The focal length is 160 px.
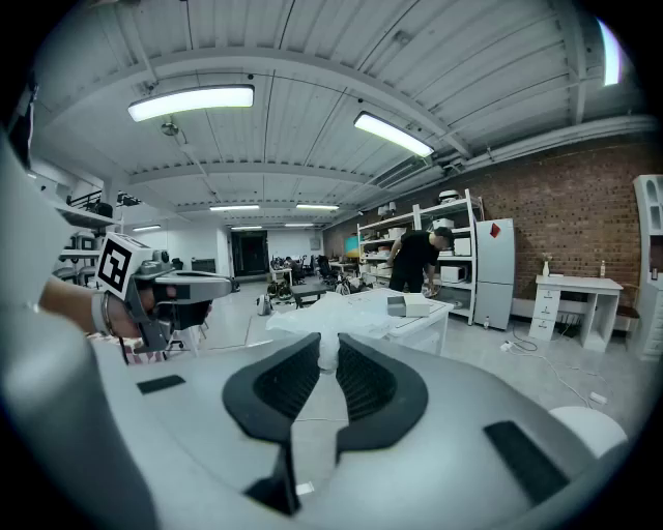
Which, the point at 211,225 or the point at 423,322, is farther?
the point at 211,225

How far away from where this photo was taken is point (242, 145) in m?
1.838

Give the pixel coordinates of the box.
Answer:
(399,304)

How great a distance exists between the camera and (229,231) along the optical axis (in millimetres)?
5599

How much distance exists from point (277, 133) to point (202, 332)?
128.67 inches

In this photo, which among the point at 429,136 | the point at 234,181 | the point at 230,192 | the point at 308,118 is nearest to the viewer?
the point at 308,118

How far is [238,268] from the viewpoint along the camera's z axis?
5.718 m

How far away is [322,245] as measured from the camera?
6.541 metres

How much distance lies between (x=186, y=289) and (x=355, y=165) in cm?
327.6

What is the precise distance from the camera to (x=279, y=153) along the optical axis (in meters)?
2.203

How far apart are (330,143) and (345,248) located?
155.79 inches

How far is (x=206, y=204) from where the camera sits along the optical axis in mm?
3582

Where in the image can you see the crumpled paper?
(335, 314)

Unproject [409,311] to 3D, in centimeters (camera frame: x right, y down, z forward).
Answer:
(47.8, 30.7, 86.7)

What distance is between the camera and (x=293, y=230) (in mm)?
6128

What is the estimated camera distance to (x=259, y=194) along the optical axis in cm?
373.3

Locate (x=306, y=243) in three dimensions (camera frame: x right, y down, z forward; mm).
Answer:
(-1001, -680, 6275)

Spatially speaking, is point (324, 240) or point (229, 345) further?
point (324, 240)

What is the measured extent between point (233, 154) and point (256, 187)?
54.39 inches
